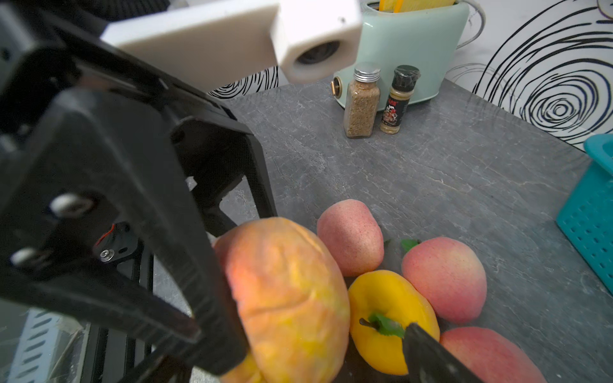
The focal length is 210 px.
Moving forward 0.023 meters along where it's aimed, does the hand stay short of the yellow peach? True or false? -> True.
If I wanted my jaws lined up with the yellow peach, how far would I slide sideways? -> Right 0.072 meters.
